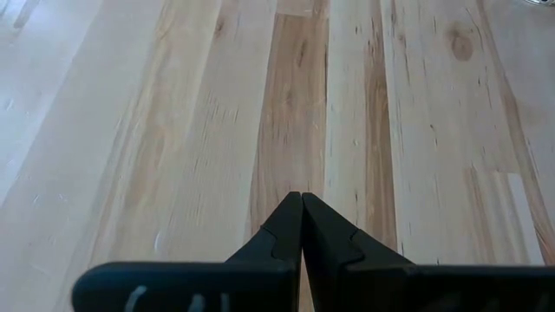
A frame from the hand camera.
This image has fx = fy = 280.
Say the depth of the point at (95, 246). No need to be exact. 15 cm
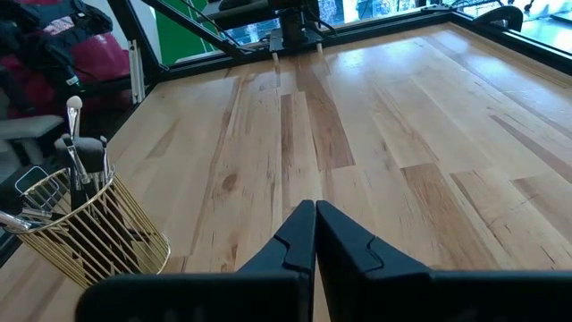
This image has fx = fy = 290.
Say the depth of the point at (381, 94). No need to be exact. 46 cm
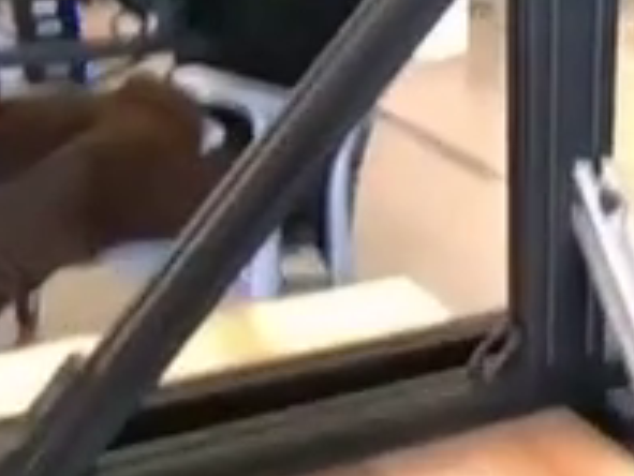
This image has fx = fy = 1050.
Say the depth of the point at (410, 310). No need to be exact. 56 cm
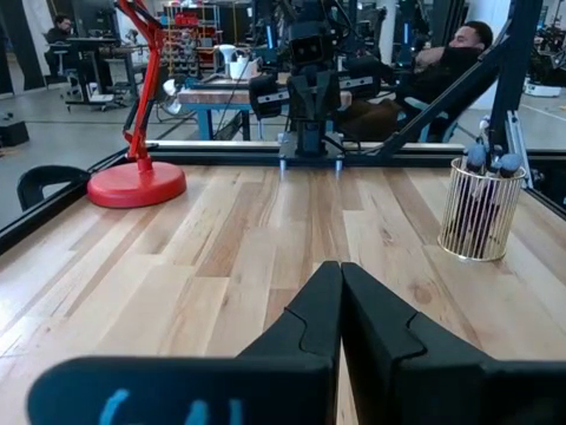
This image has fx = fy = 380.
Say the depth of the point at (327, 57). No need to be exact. 55 cm
